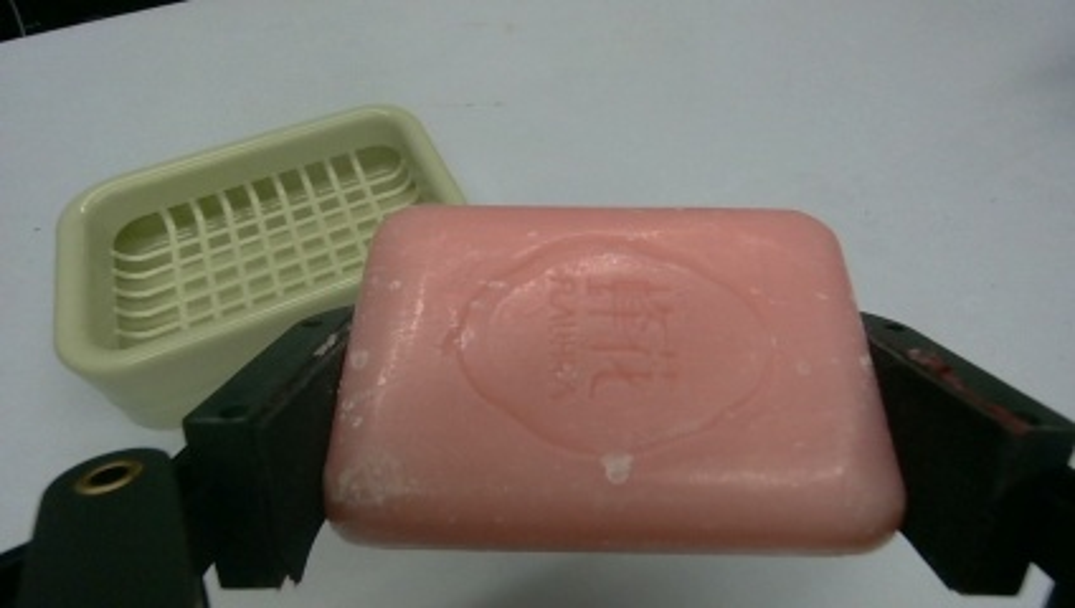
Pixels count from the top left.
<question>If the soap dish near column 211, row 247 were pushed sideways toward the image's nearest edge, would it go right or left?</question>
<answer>left</answer>
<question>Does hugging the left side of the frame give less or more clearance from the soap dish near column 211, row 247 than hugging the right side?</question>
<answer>less</answer>
